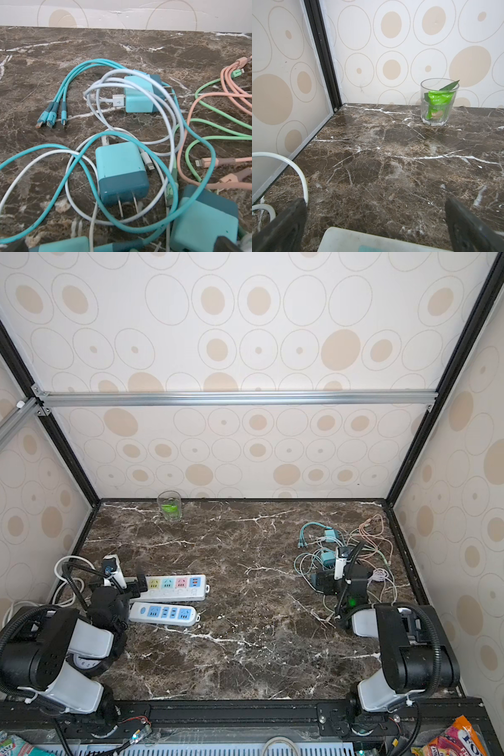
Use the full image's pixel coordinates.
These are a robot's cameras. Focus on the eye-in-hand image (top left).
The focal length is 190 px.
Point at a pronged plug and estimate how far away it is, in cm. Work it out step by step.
Position in the image: (121, 174)
Endpoints: (97, 177), (145, 168)
Apparent size = sqrt((145 - 97)**2 + (177 - 168)**2) = 49 px
True size ~ 4.0 cm
Depth = focal length * true size / apparent size = 190 * 4.0 / 49 = 15.5 cm
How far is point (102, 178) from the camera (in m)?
0.154
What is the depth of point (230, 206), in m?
0.144
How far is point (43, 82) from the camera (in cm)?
26.3
